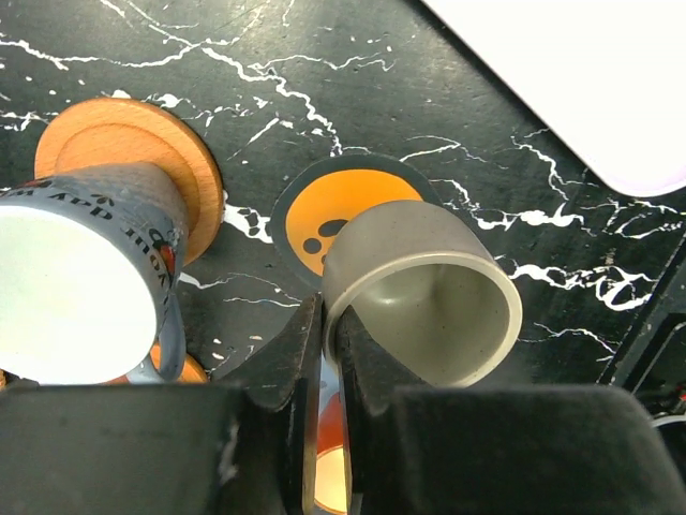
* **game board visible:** no
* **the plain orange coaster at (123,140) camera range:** 19.4cm
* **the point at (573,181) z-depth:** 21.7cm
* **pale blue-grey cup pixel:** (86,268)
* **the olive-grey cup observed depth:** 18.5cm
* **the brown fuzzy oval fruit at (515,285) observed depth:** not in frame
